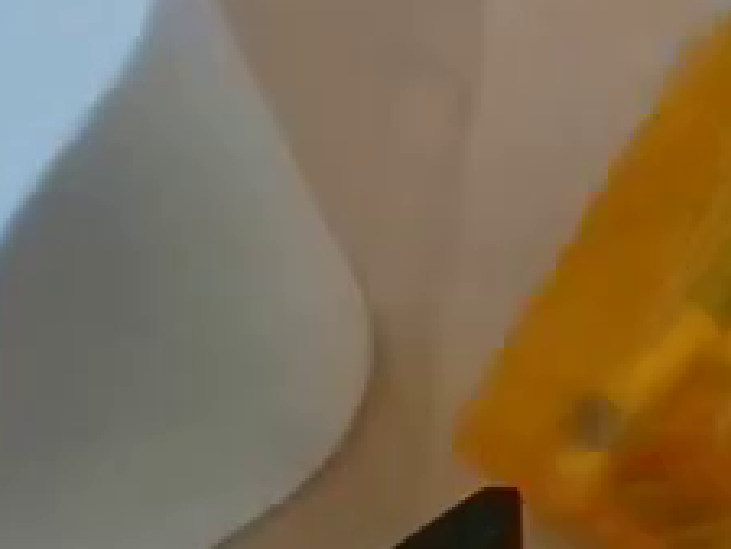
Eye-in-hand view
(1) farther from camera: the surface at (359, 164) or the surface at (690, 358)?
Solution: My answer is the surface at (359, 164).
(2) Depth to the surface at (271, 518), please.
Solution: 14.8 cm, roughly.
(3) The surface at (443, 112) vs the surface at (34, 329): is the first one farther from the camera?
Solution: yes
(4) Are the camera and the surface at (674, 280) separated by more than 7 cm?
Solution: yes
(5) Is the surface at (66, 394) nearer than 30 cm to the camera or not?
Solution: yes
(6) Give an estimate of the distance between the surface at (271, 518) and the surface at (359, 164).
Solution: Straight line: 5.7 cm.
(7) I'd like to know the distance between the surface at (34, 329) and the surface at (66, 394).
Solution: Around 1.1 cm.
